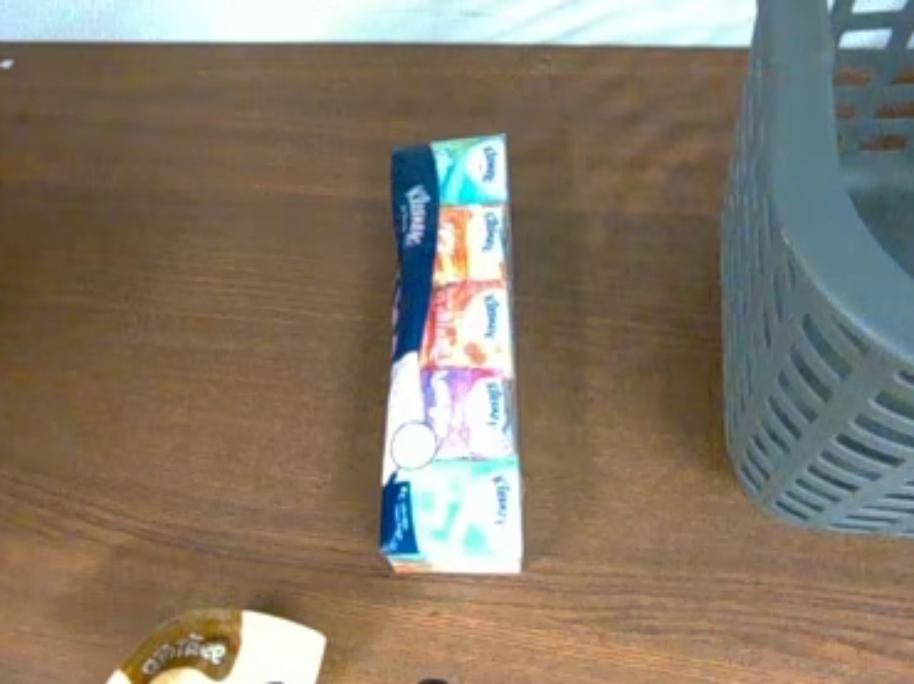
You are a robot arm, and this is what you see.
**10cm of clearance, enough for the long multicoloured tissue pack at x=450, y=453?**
yes

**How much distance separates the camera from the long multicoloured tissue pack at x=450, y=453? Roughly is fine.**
43cm

